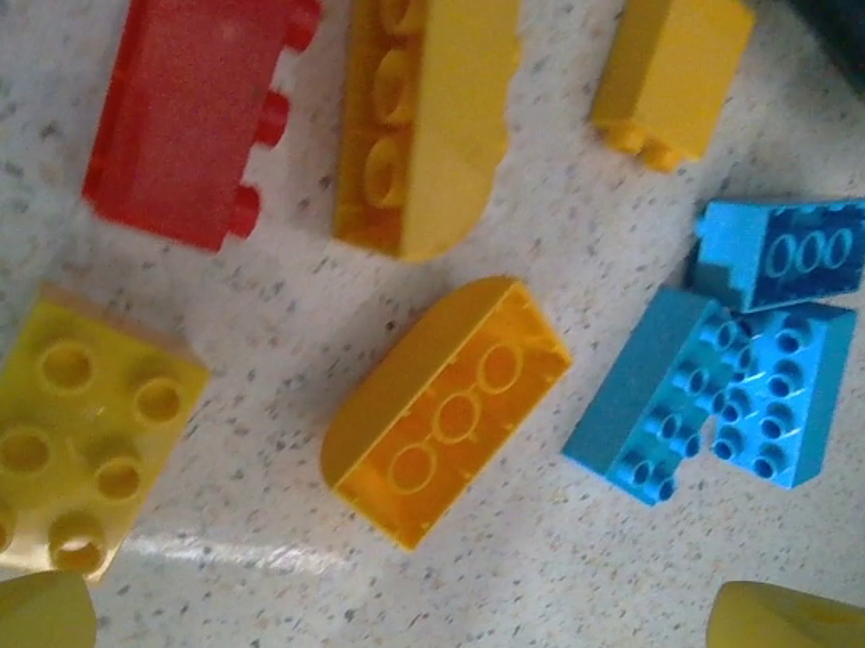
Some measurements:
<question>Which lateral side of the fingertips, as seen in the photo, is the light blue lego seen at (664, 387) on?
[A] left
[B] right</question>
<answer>[B]</answer>
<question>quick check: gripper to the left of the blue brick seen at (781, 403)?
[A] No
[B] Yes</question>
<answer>[B]</answer>
